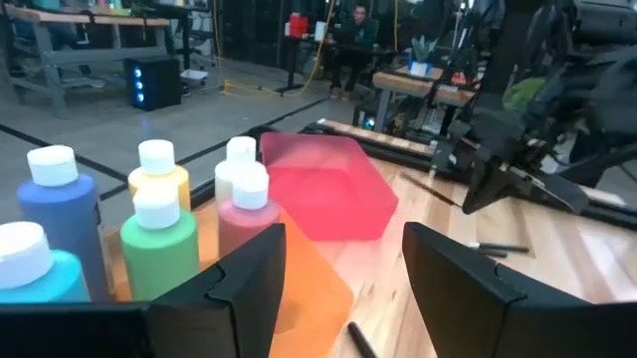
**Question:** How far should the fingers shift up or down, in the wrist frame, to be in line with the white cap at pixel (25, 253)? A rough figure will do.
**Answer:** down 0.03 m

**Question:** need to line the fingers up with the white cap at pixel (25, 253), which way, left or right?
**Answer:** left

**Question:** How far does the TCP still need to travel forward to reach the level of the white cap at pixel (25, 253)? A rough figure will do.
**Answer:** 0.04 m

